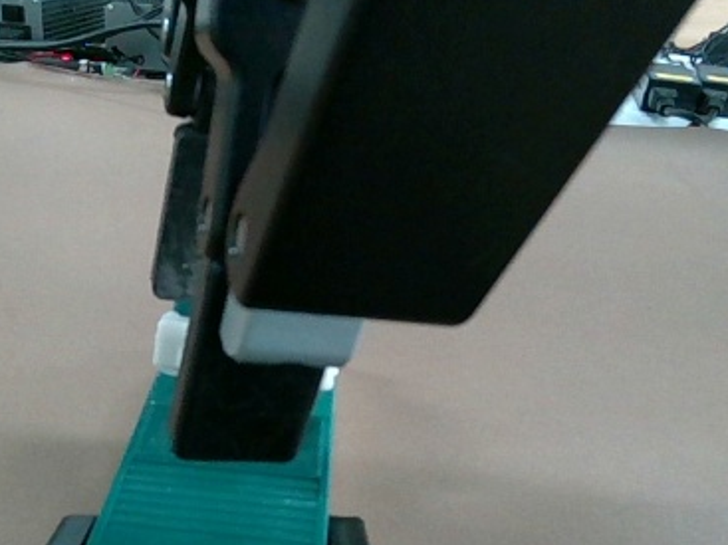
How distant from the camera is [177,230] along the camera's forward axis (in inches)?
6.79

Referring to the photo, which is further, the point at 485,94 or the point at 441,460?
the point at 441,460

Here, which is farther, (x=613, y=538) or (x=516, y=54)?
(x=613, y=538)

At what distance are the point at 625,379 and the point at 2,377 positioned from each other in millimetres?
203

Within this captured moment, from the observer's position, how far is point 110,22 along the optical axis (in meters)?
0.646

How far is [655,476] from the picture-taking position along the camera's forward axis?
220mm

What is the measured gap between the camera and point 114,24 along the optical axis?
64.3 cm

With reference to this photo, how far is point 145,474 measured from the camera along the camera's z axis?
5.82 inches

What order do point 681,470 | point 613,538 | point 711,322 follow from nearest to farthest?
point 613,538, point 681,470, point 711,322

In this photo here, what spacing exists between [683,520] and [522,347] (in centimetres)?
8.8

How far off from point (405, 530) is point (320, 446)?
0.040 metres

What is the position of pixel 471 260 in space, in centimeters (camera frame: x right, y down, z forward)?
(1.4, -0.1, 10.4)

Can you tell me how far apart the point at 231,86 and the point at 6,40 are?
0.592 metres

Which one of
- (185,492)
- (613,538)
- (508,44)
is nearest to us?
(508,44)

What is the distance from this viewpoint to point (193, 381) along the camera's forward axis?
128 mm

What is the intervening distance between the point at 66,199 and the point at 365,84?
0.316m

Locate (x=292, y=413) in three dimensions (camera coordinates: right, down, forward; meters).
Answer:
(-0.013, 0.025, 0.137)

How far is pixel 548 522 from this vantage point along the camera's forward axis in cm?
19.7

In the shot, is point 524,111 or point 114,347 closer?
point 524,111

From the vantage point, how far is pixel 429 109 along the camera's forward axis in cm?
8.8

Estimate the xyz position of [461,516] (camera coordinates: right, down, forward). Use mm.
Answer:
(24, 61, 194)

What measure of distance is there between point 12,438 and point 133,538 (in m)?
0.085

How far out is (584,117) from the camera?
0.299 ft
